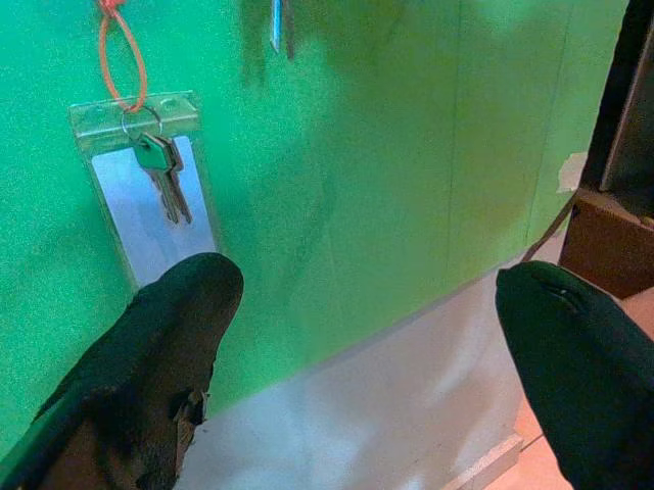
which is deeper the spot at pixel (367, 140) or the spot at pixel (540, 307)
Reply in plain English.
When the spot at pixel (367, 140) and the spot at pixel (540, 307) are compared by camera distance, the farther is the spot at pixel (367, 140).
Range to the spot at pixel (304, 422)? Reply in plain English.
In camera coordinates, the spot at pixel (304, 422) has a depth of 46.1 centimetres.
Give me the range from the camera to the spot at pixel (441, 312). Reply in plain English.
The spot at pixel (441, 312) appears at a camera distance of 48.7 centimetres.
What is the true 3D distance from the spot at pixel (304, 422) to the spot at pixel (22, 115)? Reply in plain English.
The spot at pixel (304, 422) and the spot at pixel (22, 115) are 38.7 centimetres apart.
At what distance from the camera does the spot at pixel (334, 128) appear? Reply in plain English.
Seen from the camera, the spot at pixel (334, 128) lies at a depth of 29.9 centimetres.
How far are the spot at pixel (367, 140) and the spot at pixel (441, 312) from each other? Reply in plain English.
The 3D distance between the spot at pixel (367, 140) and the spot at pixel (441, 312) comes to 25.5 centimetres.
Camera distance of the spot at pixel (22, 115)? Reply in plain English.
Measured from the camera, the spot at pixel (22, 115) is 20.4 centimetres away.
